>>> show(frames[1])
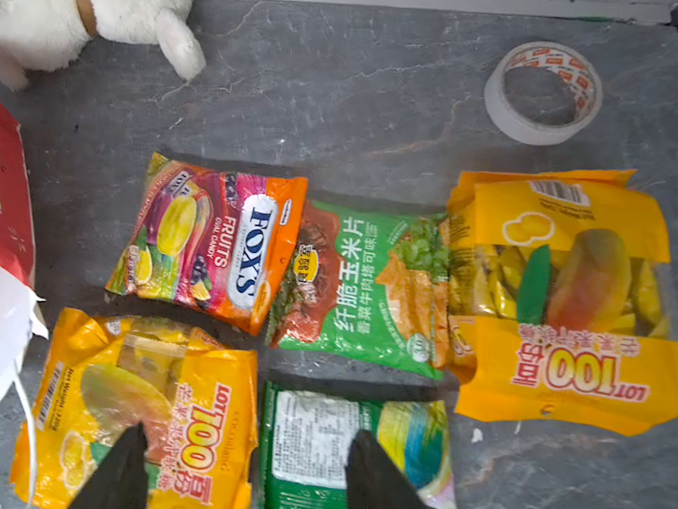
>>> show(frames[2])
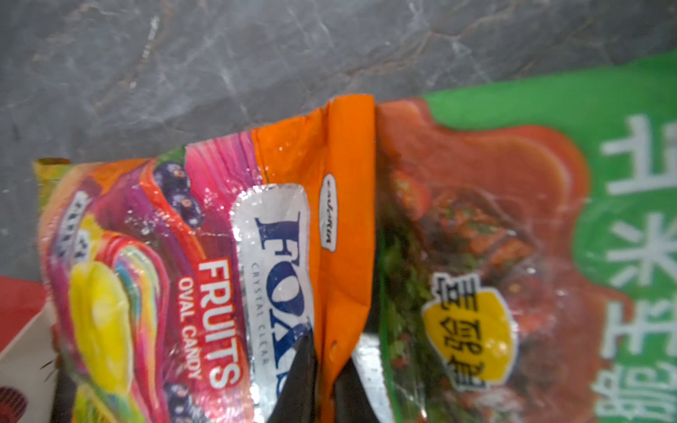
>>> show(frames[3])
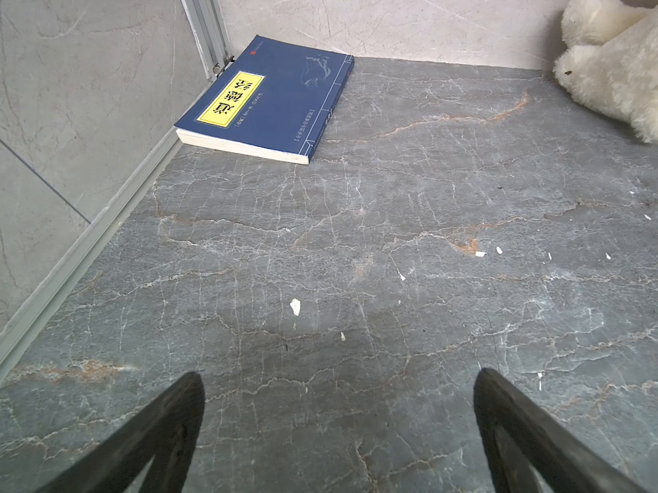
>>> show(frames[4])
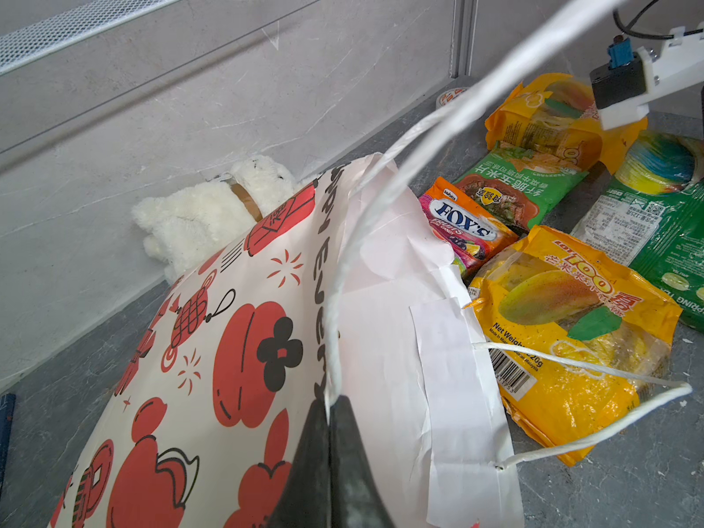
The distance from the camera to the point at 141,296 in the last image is 43.6 centimetres.
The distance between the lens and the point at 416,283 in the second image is 7.2 centimetres.
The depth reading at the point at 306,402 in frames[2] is 6.3 centimetres.
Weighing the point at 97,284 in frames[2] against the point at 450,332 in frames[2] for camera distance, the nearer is the point at 450,332 in frames[2].
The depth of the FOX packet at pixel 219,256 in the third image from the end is 8.4 centimetres.
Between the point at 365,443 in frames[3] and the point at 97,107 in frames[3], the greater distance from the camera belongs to the point at 97,107 in frames[3].
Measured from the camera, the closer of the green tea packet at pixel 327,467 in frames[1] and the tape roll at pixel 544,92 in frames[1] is the green tea packet.
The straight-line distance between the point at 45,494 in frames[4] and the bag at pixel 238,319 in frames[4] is 35.1 centimetres.
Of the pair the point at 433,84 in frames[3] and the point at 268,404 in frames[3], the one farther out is the point at 433,84 in frames[3].
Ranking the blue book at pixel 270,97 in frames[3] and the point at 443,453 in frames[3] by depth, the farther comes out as the blue book at pixel 270,97 in frames[3].
